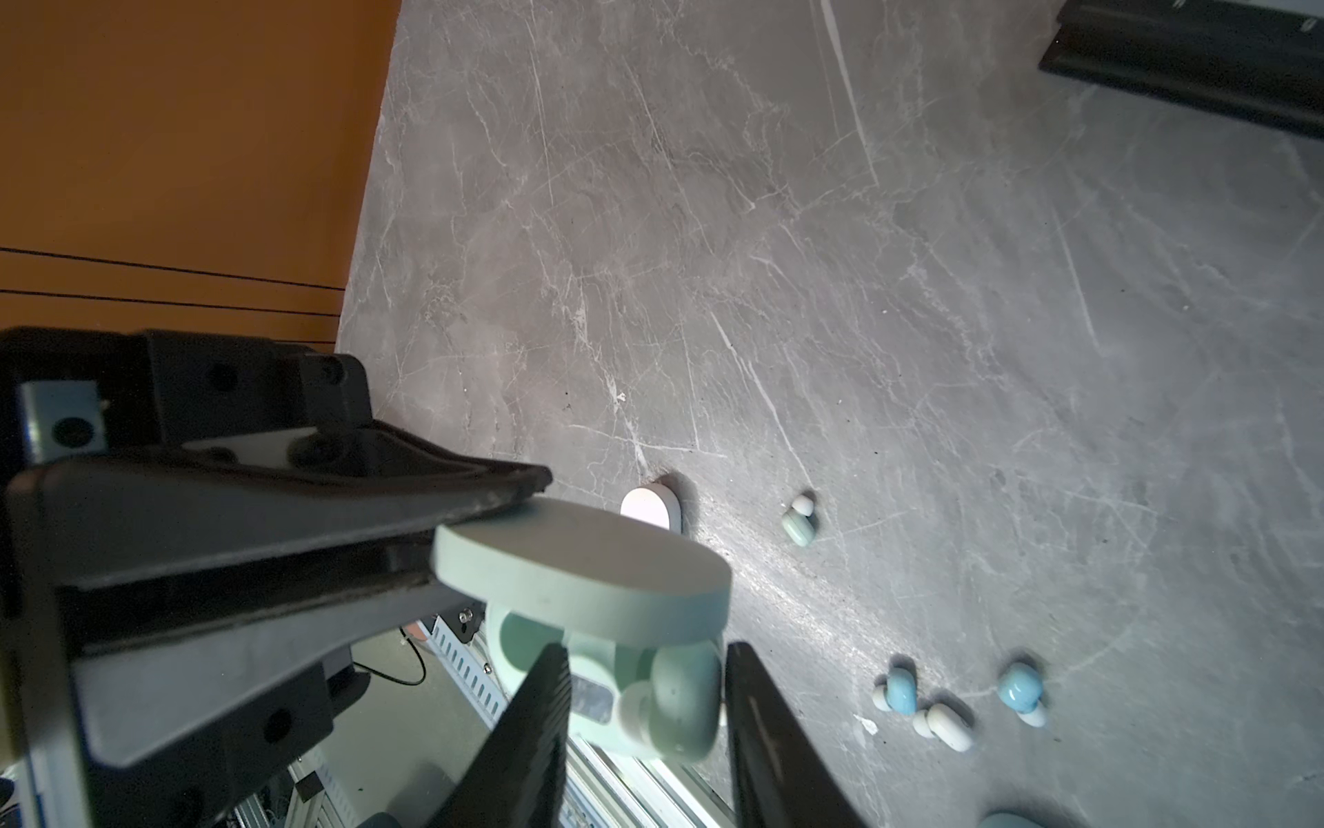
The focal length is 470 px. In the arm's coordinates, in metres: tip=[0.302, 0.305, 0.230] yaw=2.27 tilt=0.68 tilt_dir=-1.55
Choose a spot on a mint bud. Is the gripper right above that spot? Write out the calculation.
Mint bud: at (681, 706)
Spot straight below the gripper: (660, 647)
Offset right in the picture ~ 0.006 m
Offset up in the picture ~ -0.010 m
Picture right, in the arm's axes = (cos(yaw), sin(yaw)) = (cos(2.27), sin(2.27)) = (-0.644, 0.765)
Picture up, in the arm's axes = (-sin(yaw), cos(yaw)) = (-0.765, -0.644)
Move = offset right * picture right + offset up * picture up = 0.006 * (-0.644, 0.765) + (-0.010) * (-0.765, -0.644) = (0.004, 0.011) m
New position = tip + move = (0.302, 0.305) + (0.004, 0.011) = (0.306, 0.316) m
Length of the move = sqrt(0.004**2 + 0.011**2) = 0.012 m
Lined up (within 0.02 m)? 0.012 < 0.02, so yes
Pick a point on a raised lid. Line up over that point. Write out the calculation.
Raised lid: at (580, 566)
Spot straight below the gripper: (660, 647)
Offset right in the picture ~ 0.001 m
Offset up in the picture ~ 0.026 m
Picture right, in the arm's axes = (cos(yaw), sin(yaw)) = (cos(2.27), sin(2.27)) = (-0.644, 0.765)
Picture up, in the arm's axes = (-sin(yaw), cos(yaw)) = (-0.765, -0.644)
Move = offset right * picture right + offset up * picture up = 0.001 * (-0.644, 0.765) + 0.026 * (-0.765, -0.644) = (-0.021, -0.016) m
New position = tip + move = (0.302, 0.305) + (-0.021, -0.016) = (0.281, 0.289) m
Length of the move = sqrt((-0.021)**2 + (-0.016)**2) = 0.026 m
Lined up to begin with (within 0.02 m)? 0.026 >= 0.02, so no
